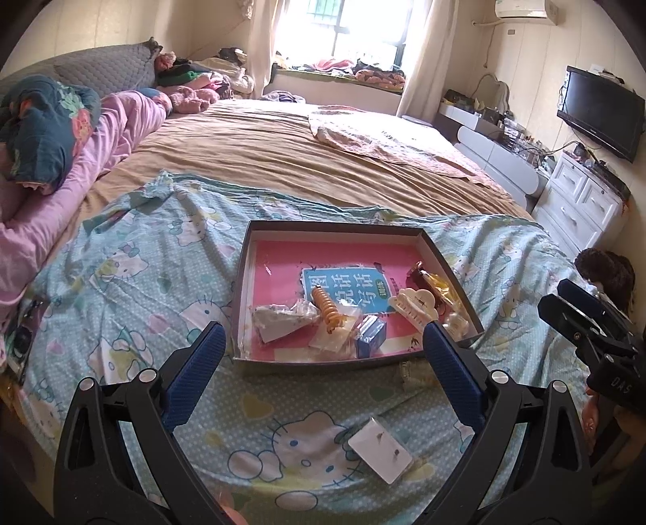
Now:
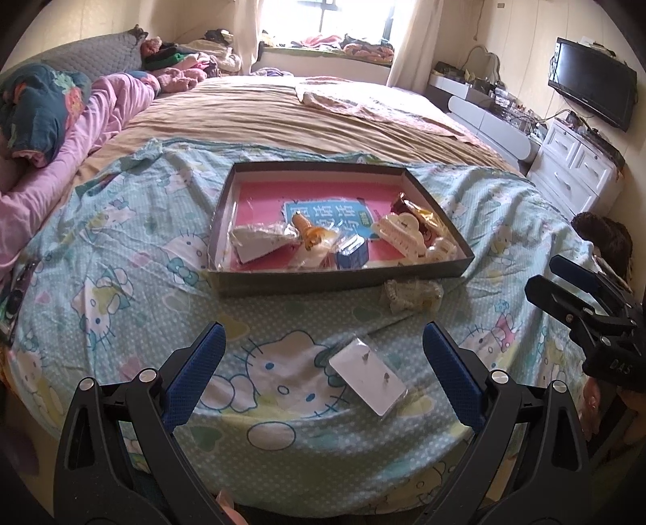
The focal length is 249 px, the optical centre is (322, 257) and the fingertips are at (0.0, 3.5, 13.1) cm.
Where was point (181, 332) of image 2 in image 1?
[207, 408]
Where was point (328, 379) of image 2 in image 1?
[345, 453]
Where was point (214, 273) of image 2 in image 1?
[239, 360]
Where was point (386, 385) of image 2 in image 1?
[395, 458]
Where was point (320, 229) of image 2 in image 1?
[342, 314]
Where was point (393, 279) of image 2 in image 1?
[408, 361]
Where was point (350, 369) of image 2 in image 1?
[365, 447]
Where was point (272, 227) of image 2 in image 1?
[293, 308]
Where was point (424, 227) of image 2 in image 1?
[439, 300]
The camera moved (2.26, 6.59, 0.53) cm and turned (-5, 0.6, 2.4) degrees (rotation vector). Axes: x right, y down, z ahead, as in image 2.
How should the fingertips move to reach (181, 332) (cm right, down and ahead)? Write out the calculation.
Match in image 1: (207, 408)
Lens distortion: too large to triangulate
Depth by eye ≈ 19.8 cm
Right of the camera ≈ -13.1 cm
Down from the camera ≈ 6.9 cm
Offset = (right, down, depth) − fingertips = (-13.1, 6.9, 19.8) − (0.0, 3.5, 13.1) = (-13.1, 3.4, 6.7) cm
Between the fingers? no
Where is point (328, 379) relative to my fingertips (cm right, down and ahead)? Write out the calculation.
Match in image 1: (345, 453)
Lens distortion: too large to triangulate
Depth by eye ≈ 19.0 cm
Right of the camera ≈ 0.5 cm
Down from the camera ≈ 10.1 cm
Offset = (right, down, depth) − fingertips = (0.5, 10.1, 19.0) − (0.0, 3.5, 13.1) = (0.5, 6.6, 5.9) cm
Between the fingers? no
